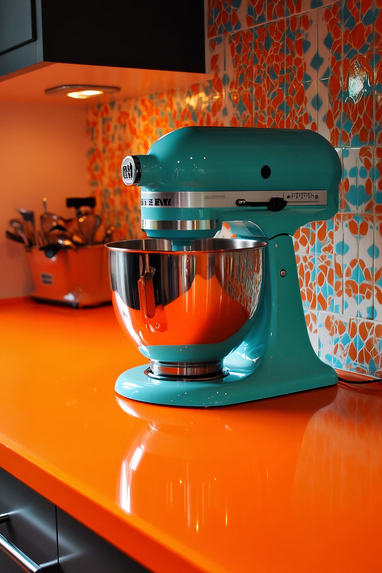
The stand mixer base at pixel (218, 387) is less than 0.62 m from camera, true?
No.

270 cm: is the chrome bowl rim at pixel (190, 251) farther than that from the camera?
No.

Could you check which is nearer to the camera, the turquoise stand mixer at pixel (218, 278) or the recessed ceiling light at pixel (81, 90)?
It's the turquoise stand mixer.

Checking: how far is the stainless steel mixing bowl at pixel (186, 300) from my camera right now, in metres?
Roughly 1.235 m.

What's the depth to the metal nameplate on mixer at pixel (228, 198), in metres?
Around 1.252 m.

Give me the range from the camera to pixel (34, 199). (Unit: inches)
Depth: 81.4 in.

